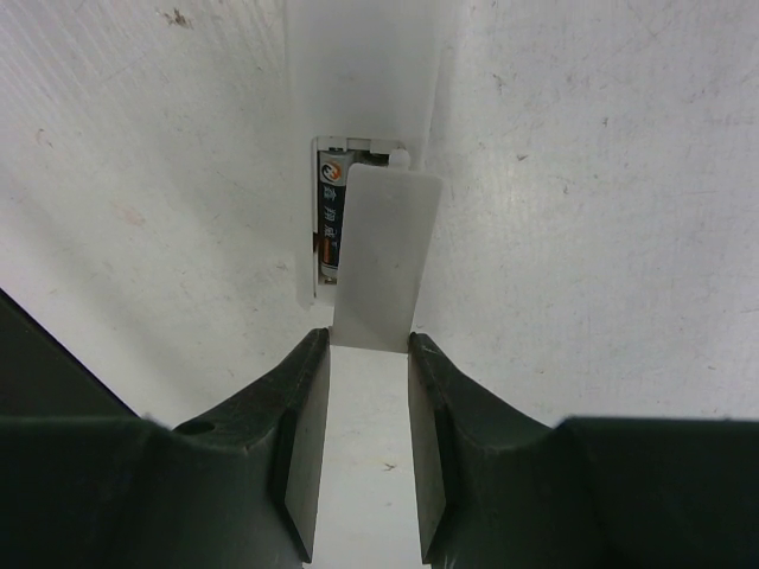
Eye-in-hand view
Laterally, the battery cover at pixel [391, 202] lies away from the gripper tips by 7 millimetres right.
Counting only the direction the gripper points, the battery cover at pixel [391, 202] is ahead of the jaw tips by 9 millimetres.
